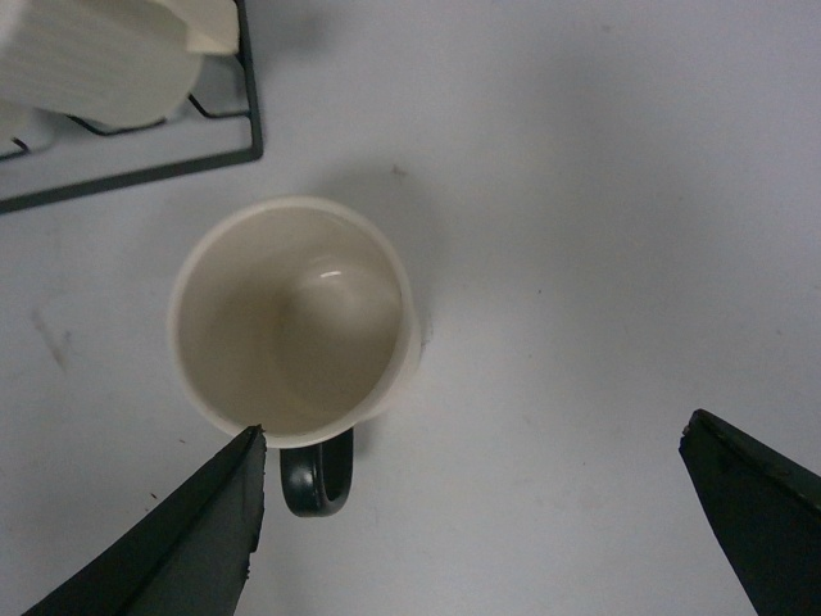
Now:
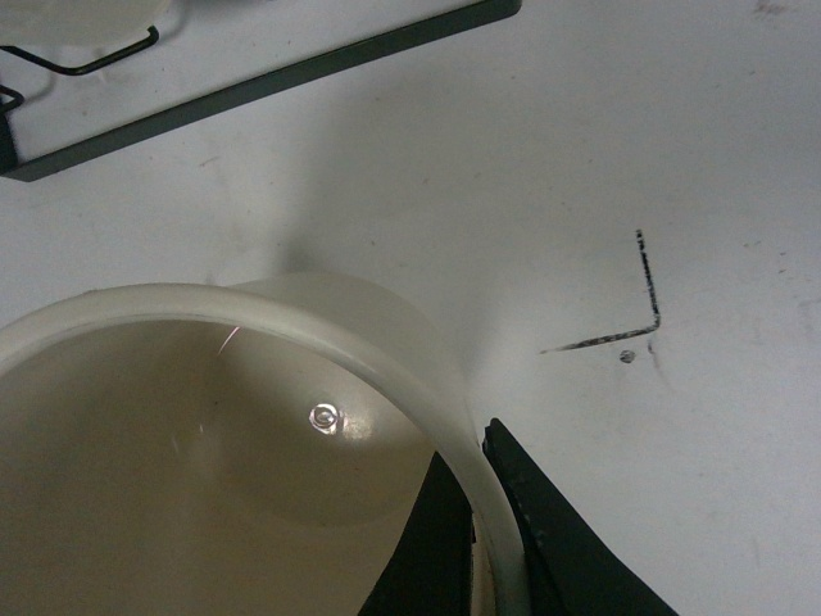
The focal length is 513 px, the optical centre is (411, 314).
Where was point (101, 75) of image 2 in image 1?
out of view
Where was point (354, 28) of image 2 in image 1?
[161, 158]
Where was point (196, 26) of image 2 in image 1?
[62, 146]
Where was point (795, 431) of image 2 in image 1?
[406, 435]
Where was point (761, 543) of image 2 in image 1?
[382, 515]
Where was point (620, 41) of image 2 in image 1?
[319, 182]
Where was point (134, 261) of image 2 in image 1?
out of view
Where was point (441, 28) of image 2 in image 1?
[215, 164]
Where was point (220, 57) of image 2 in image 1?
[72, 166]
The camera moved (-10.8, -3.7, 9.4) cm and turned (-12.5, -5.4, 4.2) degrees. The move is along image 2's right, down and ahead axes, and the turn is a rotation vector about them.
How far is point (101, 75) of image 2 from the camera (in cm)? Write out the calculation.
Match in image 1: out of view, so can't triangulate
Estimated depth: about 21.5 cm
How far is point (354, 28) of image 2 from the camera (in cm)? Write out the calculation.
Match in image 1: (161, 158)
Lens distortion: small
Corrected for the turn = (161, 158) rotated by (12.5, 5.4, -4.2) degrees = (184, 54)
Shift in x = 184 - 354 = -170 px
Pixels from centre = 184 - 411 = -227 px
Depth = (focal length * move right - pixels from centre * move ahead) / shift = (513 * (-10.8) - (-227) * 9.4) / (-170) = (-5540.4 - (-2133.8)) / (-170) = -3406.6 / (-170) = 20.0 cm
